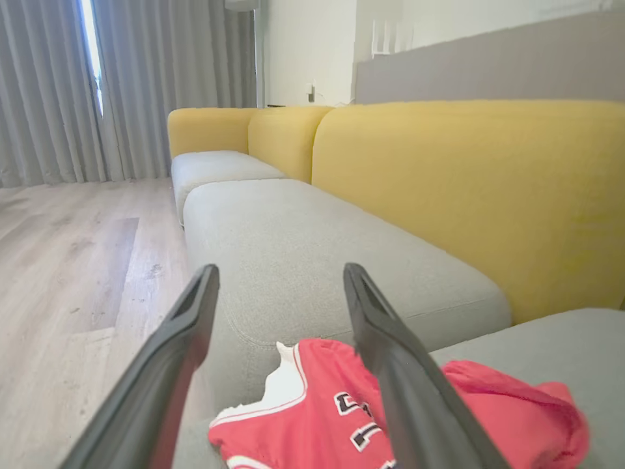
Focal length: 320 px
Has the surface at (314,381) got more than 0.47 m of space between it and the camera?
No.
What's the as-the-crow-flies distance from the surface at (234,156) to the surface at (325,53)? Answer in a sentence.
Between the surface at (234,156) and the surface at (325,53), the distance is 0.84 m.
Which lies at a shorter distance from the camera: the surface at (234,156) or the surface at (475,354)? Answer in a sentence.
Out of the surface at (234,156) and the surface at (475,354), closest to the camera is the surface at (475,354).
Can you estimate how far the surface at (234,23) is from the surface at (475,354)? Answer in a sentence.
Going straight from the surface at (475,354) to the surface at (234,23) covers 3.50 m.
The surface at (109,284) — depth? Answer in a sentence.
Seen from the camera, the surface at (109,284) lies at a depth of 1.17 m.
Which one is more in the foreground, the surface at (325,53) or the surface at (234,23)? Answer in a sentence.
Looking at the surface at (325,53) and the surface at (234,23), what sits nearer the lens is the surface at (325,53).
